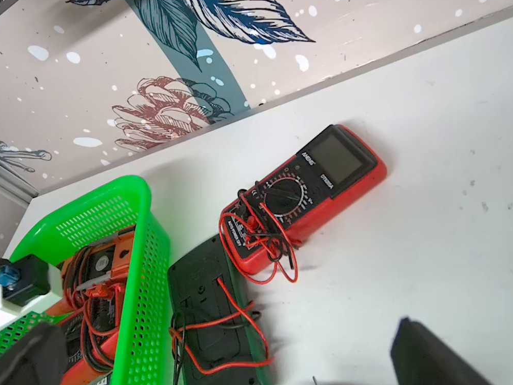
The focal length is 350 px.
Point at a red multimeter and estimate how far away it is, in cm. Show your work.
Position in the image: (334, 171)
Edges: (228, 251), (365, 144)
Size in pixels = sqrt((365 - 228)^2 + (251 - 144)^2) = 174 px
Actual size: about 18.8 cm
Depth = focal length * actual size / size in pixels = 350 * 18.8 / 174 = 37.8 cm
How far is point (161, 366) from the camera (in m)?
0.37
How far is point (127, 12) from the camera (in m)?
0.54
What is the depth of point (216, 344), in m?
0.33
